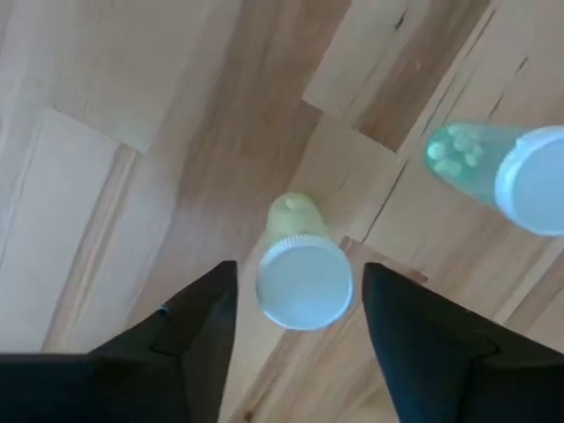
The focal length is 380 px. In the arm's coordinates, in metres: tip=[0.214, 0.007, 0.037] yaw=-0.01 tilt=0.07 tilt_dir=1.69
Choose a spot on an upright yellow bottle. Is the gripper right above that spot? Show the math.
Upright yellow bottle: pixel (299, 269)
Going straight down, the gripper lands at: (307, 281)
Gap right in the picture ~ -0.003 m
Gap up in the picture ~ 0.006 m
Picture right, in the arm's axes = (cos(yaw), sin(yaw)) = (cos(-0.01), sin(-0.01)) = (1.000, -0.010)
Picture up, in the arm's axes = (-sin(yaw), cos(yaw)) = (0.010, 1.000)
Move = gap right * picture right + gap up * picture up = -0.003 * (1.000, -0.010) + 0.006 * (0.010, 1.000) = (-0.003, 0.006) m
New position = tip + move = (0.214, 0.007) + (-0.003, 0.006) = (0.211, 0.013) m
Length of the move = sqrt((-0.003)**2 + 0.006**2) = 0.007 m
Lined up (within 0.02 m)? 0.007 < 0.02, so yes
